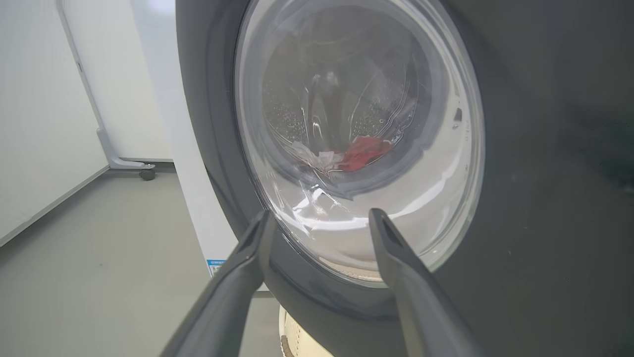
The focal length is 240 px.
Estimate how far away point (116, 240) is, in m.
0.677
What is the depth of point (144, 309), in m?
0.516
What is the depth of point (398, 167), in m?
0.429
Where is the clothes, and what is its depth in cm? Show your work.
Pixel: (364, 151)
Edges: (339, 165), (380, 139)
Apparent size = sqrt((380 - 339)^2 + (165 - 139)^2) = 49 px
Actual size: about 8.8 cm
Distance from the camera = focal length * actual size / apparent size = 240 * 8.8 / 49 = 43.1 cm
